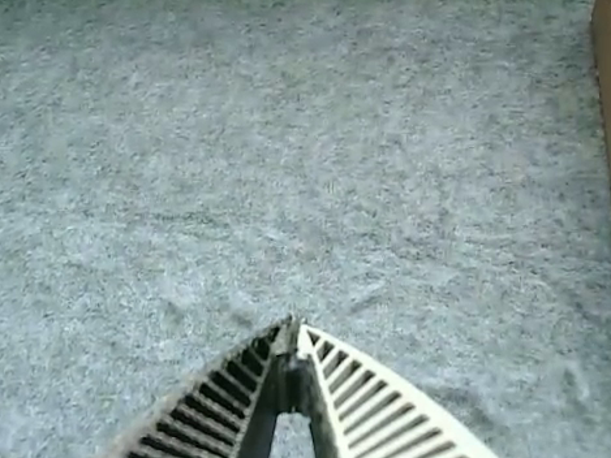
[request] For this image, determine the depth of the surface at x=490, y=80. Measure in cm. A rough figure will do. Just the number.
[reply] 26
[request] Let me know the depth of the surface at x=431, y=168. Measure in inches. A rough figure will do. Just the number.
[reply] 9
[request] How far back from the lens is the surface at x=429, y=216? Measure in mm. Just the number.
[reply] 221
